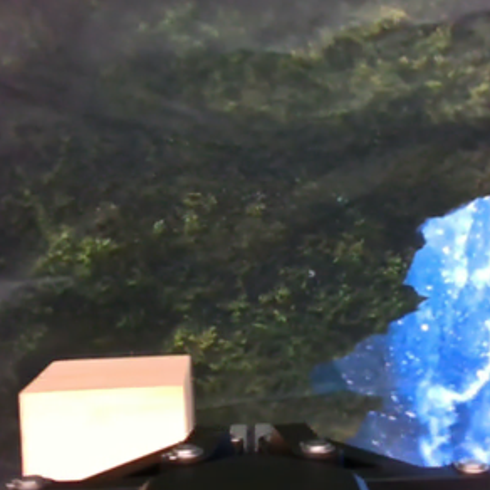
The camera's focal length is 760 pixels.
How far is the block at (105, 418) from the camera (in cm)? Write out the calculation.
Actual size ≈ 6.4 cm
Endpoints: (19, 422), (193, 414)
Apparent size = √((193 - 19)² + (422 - 414)²) = 174 px
Distance from the camera = focal length × actual size / apparent size = 760 × 6.4 / 174 = 28.0 cm
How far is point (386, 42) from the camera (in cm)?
33.5
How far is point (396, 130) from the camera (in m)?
0.337
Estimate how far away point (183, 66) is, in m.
0.332
